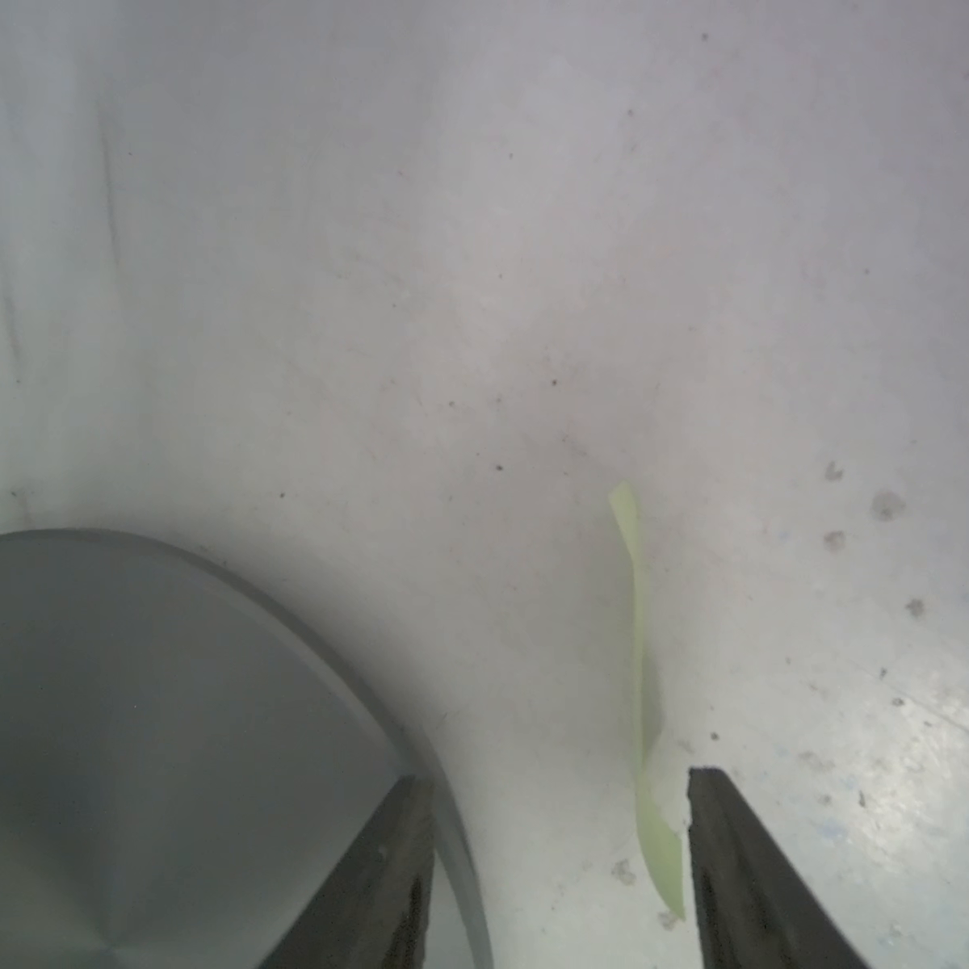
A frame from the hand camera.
Tell me the sideways distance I'd have to cover to line up with the sticky note.
A: left 0.027 m
B: right 0.027 m
B
How far ahead of the fingertips, along the gripper's axis, is the sticky note? I need it in metres.
0.009 m
As seen by the hand camera, should the hand move up or down to line up on the sticky note?
A: down
B: up
A
